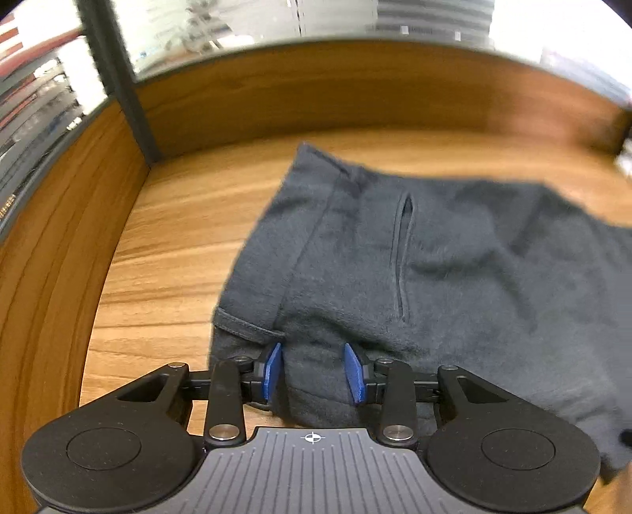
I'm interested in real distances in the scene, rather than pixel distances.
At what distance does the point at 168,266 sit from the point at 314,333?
0.168 meters

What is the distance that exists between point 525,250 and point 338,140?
0.245 m

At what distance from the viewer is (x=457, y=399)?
2.70 inches

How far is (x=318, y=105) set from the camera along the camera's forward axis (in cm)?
32.8

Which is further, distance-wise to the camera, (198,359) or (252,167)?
(252,167)

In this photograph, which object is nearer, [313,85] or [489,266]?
[489,266]

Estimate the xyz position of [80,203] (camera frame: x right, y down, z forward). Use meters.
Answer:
(-0.222, -0.063, 0.210)

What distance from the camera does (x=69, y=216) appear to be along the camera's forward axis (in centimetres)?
19.5

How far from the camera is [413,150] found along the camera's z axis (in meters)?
0.317

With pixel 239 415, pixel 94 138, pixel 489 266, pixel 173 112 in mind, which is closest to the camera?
pixel 239 415

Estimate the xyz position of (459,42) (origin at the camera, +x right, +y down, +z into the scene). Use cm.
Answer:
(19.2, -29.8, 26.5)

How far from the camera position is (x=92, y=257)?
225 millimetres

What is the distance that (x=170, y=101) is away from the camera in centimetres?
28.5

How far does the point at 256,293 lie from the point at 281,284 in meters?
0.014

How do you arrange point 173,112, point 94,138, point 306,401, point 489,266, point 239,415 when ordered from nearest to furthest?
point 239,415, point 306,401, point 489,266, point 94,138, point 173,112

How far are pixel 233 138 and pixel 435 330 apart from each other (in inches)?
13.03

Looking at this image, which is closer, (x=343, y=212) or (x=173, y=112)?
(x=343, y=212)

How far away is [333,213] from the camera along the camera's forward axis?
7.55 inches

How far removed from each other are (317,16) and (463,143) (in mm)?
243

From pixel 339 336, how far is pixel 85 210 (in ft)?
0.858

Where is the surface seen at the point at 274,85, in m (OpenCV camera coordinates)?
(-0.047, -0.219, 0.299)

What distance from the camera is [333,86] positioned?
31.0 centimetres

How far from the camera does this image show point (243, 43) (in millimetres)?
257
